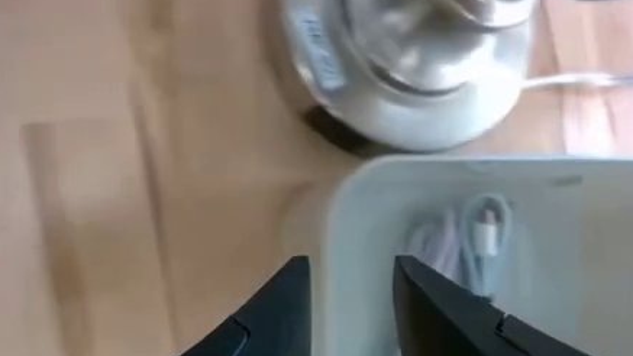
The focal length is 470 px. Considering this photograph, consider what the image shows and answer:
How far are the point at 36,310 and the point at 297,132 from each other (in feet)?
0.434

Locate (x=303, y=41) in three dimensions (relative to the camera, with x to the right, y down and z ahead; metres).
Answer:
(-0.005, -0.054, 0.190)

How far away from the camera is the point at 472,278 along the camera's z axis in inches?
9.56

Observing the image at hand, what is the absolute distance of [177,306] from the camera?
20.2 centimetres

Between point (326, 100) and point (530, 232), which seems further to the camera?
point (530, 232)

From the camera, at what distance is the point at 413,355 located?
0.097 m

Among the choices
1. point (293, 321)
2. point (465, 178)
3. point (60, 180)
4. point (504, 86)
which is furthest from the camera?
point (465, 178)

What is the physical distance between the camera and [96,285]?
7.58 inches

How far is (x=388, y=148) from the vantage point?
8.04 inches

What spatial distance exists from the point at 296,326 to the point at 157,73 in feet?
0.525

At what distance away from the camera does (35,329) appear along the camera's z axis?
0.185 metres

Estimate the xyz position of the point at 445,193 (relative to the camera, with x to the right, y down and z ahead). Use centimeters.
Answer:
(6.6, 0.8, 24.1)

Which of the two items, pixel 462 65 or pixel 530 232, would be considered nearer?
pixel 462 65

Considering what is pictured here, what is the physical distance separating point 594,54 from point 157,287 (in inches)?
11.01

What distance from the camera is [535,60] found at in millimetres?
270

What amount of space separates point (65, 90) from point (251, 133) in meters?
0.077

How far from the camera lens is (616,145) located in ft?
0.939

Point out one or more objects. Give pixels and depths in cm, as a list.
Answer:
- white bin (610, 219): 24.7 cm
